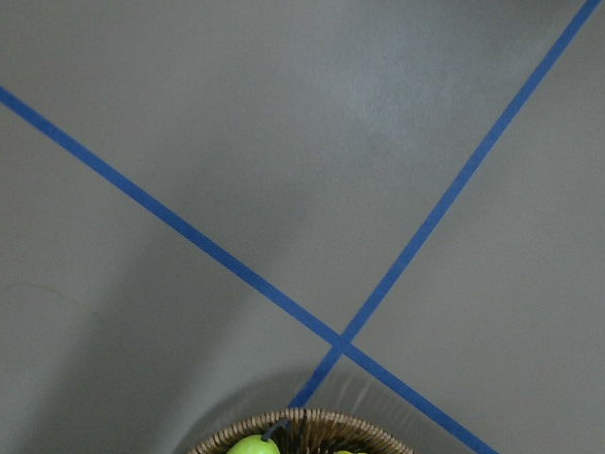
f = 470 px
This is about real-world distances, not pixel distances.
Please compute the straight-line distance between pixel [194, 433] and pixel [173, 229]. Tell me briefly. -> 15.4cm or so.
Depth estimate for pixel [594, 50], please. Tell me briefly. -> 41.1cm, roughly.
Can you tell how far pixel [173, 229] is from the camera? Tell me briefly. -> Depth: 36.2cm.
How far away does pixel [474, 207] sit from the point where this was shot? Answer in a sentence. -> The depth is 38.8cm.
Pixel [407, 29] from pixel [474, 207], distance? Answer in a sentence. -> The distance is about 15.8cm.
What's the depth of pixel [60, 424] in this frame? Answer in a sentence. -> Pixel [60, 424] sits about 34.3cm away.
